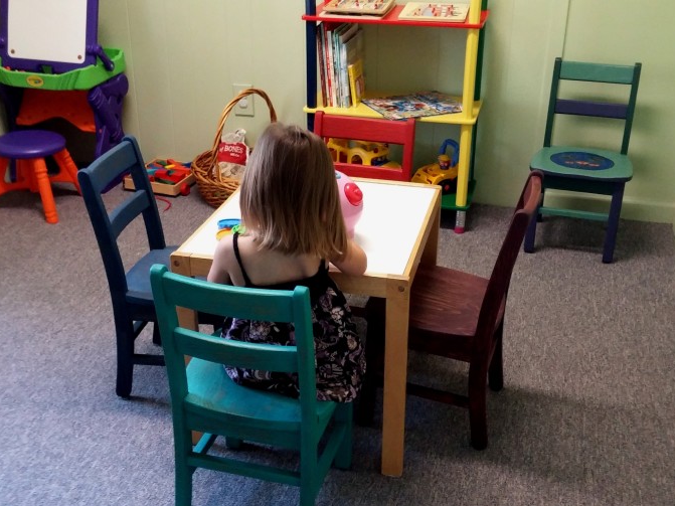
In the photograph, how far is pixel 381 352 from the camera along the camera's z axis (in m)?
2.05

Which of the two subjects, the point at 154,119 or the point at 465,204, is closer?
the point at 465,204

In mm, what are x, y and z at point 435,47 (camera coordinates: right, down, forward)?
(413, -867, 3370)

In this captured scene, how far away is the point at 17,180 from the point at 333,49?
161 cm

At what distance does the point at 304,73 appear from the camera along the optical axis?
141 inches

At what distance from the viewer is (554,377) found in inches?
92.9

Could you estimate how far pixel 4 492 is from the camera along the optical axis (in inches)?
76.7

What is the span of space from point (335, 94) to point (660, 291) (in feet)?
4.82

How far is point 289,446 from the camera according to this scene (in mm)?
1690

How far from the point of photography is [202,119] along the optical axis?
378cm

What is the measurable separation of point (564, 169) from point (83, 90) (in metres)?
2.07

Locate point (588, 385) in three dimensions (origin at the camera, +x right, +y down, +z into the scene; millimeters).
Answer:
(737, 389, 2321)

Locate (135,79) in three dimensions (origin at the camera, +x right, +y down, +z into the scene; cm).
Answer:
(-95, -81, 377)

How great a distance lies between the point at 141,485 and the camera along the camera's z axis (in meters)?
1.96

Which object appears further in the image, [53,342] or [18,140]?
[18,140]

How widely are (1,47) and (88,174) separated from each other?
1874 mm

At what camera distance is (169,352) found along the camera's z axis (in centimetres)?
163

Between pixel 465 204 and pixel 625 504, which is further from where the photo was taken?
pixel 465 204

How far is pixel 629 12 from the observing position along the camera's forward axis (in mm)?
3121

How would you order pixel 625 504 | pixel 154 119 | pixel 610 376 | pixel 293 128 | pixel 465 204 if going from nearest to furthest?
1. pixel 293 128
2. pixel 625 504
3. pixel 610 376
4. pixel 465 204
5. pixel 154 119

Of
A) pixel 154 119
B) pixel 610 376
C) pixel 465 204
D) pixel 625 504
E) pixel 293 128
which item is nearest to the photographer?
pixel 293 128

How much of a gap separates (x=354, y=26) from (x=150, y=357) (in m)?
1.74

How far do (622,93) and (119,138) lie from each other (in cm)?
221
